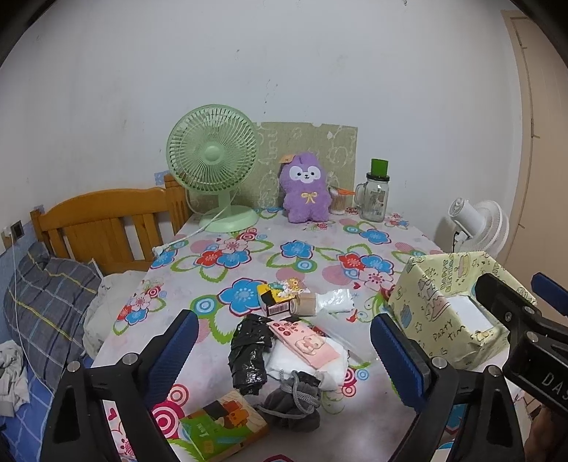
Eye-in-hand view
Q: The desk located at (354, 249) — depth, in centimeters?
A: about 49.8 cm
Q: I'd like to know the distance between the desk located at (354, 249) and pixel (183, 330). I need it in centimeters.
A: about 46.0 cm
Q: does pixel (393, 302) sit further than 70 cm away from the lens
A: no
Q: Which has more distance from the camera: pixel (212, 98) or pixel (183, 330)?
A: pixel (212, 98)
